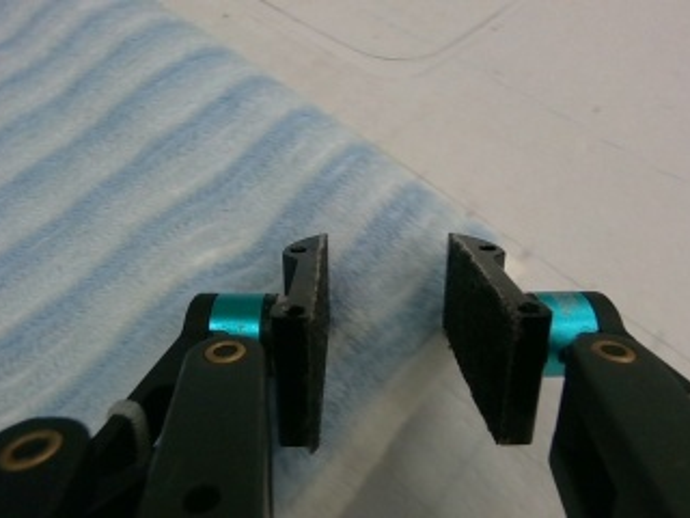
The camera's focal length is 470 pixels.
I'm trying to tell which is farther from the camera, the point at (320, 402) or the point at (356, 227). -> The point at (356, 227).
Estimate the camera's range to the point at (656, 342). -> 0.120 m.
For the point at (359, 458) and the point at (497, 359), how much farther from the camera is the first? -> 0.027 m.
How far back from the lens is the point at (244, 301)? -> 0.081 m.
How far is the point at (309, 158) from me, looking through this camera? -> 0.133 m.
